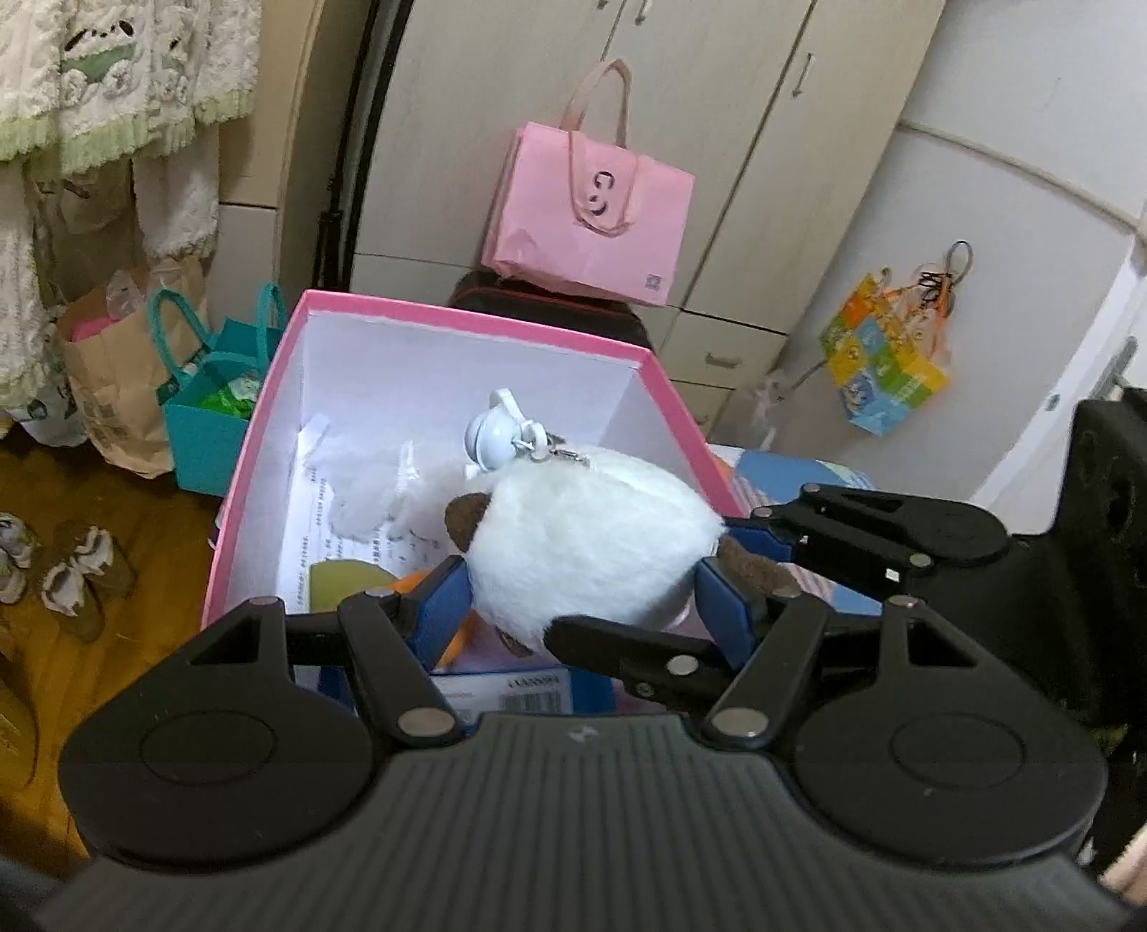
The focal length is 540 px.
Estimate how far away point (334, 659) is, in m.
0.09
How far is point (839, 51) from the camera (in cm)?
77.4
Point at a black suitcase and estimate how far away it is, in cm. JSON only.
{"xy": [479, 289], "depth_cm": 85.7}
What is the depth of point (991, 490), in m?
0.74
